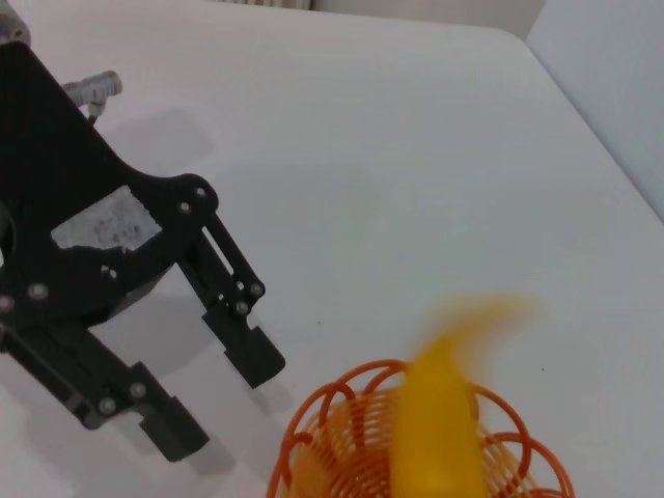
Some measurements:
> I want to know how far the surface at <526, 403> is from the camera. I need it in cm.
31.2 cm
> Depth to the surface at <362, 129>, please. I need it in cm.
43.1 cm
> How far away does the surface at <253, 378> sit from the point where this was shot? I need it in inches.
8.7 in
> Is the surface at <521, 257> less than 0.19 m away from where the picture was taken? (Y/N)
N
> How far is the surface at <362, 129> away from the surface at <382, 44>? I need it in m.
0.120 m
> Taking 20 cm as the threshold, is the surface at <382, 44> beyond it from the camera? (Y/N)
Y
